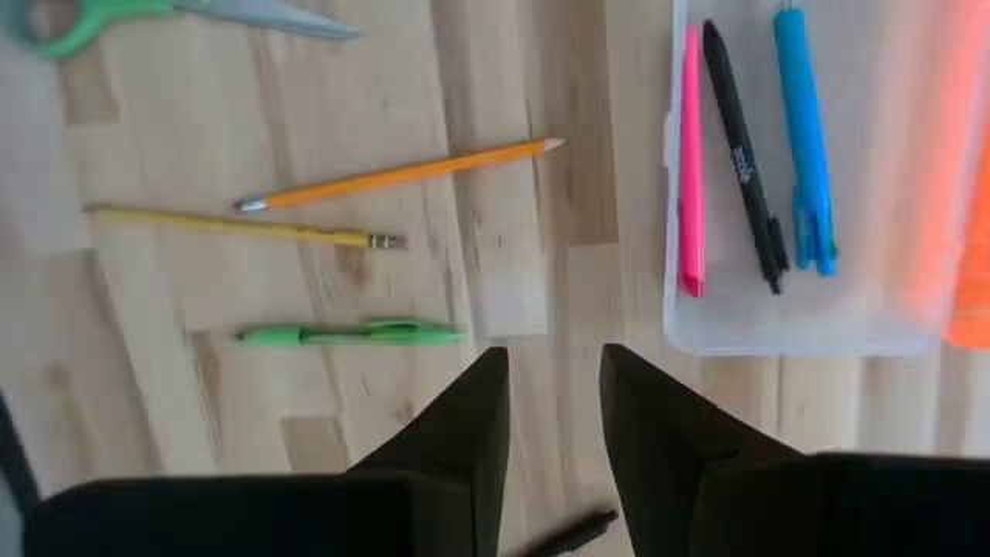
(1) Which side of the orange pencil @ 404,174, left or right as the camera sees it, would you poke so that it slides farther from the yellow pencil @ 234,226?
1: left
2: right
Solution: 1
(2) If you had to point to where the black pen @ 743,147 is, would you point right or left of centre?
1: left
2: right
Solution: 2
(3) Which edge of the blue pen @ 805,141, left or right as the camera sees it, should a person grab to hold it at the end farthest from the gripper?
1: right
2: left
Solution: 1
(4) If a robot asked for the item further left, in the camera's view, chose wrongly, which did it take, the black pen @ 743,147 or the yellow pencil @ 234,226?
1: the black pen
2: the yellow pencil
Solution: 1
(5) After a 90-degree counterclockwise rotation of the image, is the pink pen @ 692,155 positioned below or above the orange pencil @ 404,174?
1: above
2: below
Solution: 1
(6) Would pushing the green pen @ 348,331 toward the pink pen @ 692,155 send it rightward in this image?
1: no
2: yes
Solution: 2
